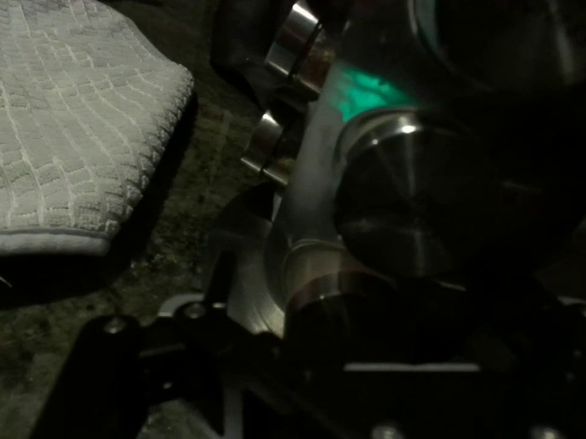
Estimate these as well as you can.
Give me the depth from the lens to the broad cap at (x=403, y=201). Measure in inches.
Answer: 4.8 inches.
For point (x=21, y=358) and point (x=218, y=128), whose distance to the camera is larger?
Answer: It's point (x=218, y=128).
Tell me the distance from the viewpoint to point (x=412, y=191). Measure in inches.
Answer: 4.7 inches or so.
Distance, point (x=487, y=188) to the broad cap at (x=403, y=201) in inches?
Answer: 0.9 inches or so.
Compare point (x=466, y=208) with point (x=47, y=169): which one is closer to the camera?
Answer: Point (x=466, y=208), by the look of it.
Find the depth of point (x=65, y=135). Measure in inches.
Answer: Close to 10.9 inches.
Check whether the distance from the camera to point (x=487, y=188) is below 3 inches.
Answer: No
